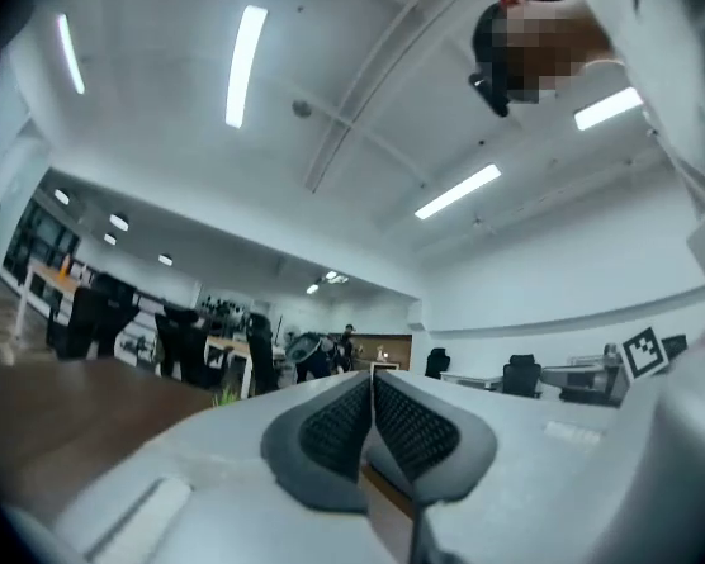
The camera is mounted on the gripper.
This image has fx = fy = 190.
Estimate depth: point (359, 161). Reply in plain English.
Point (359, 161) has a depth from the camera of 242.4 cm.
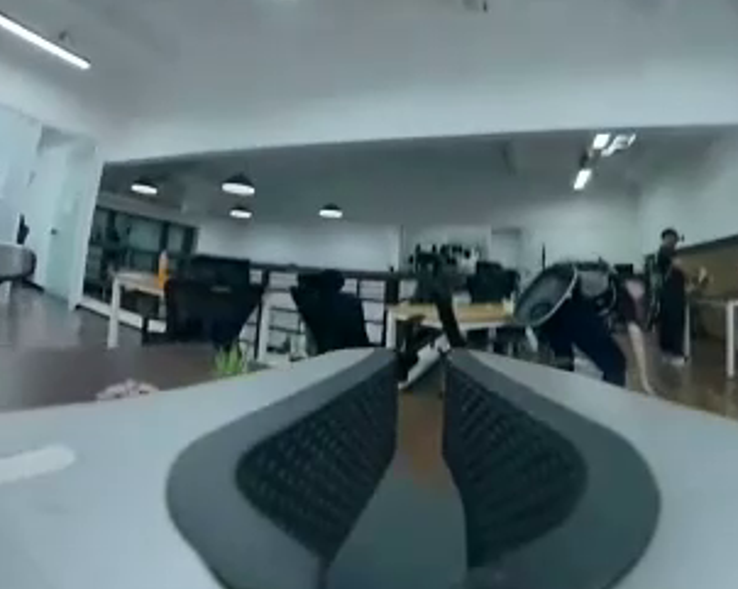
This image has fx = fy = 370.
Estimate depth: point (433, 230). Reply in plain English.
Point (433, 230) has a depth from the camera of 464.4 cm.
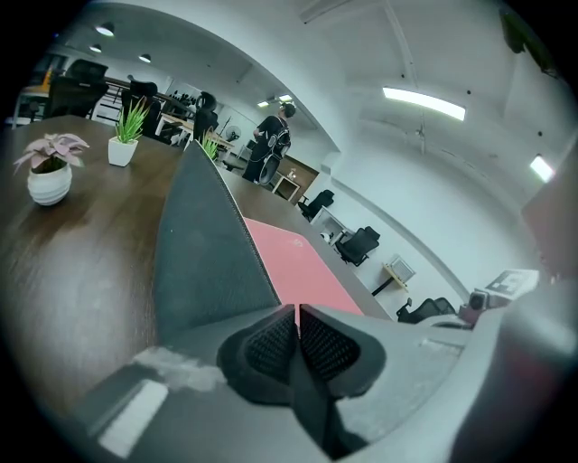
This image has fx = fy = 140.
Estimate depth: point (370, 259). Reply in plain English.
Point (370, 259) has a depth from the camera of 236.6 cm.
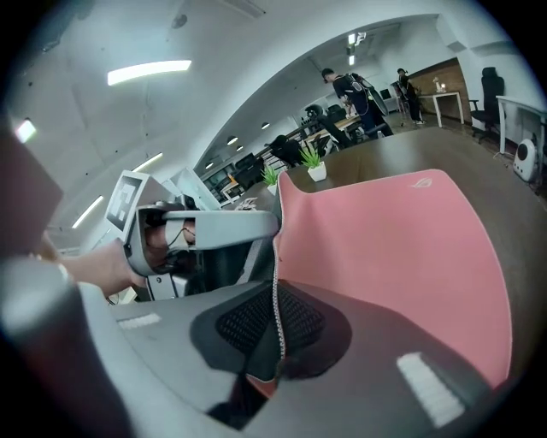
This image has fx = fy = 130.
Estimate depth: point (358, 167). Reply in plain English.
Point (358, 167) has a depth from the camera of 34.3 cm.
